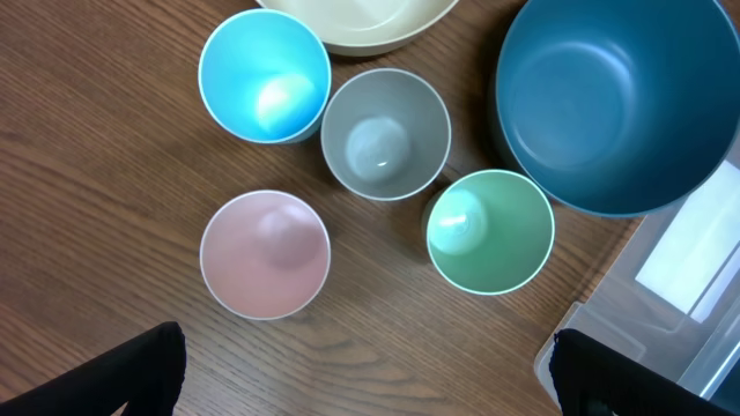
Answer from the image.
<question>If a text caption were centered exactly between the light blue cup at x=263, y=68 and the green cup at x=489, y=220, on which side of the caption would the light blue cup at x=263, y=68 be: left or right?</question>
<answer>left</answer>
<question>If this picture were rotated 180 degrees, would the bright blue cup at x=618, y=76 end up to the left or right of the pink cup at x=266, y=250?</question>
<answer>left</answer>
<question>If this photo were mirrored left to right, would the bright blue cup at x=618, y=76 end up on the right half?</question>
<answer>no</answer>
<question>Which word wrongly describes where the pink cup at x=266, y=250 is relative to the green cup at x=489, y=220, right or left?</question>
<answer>right</answer>
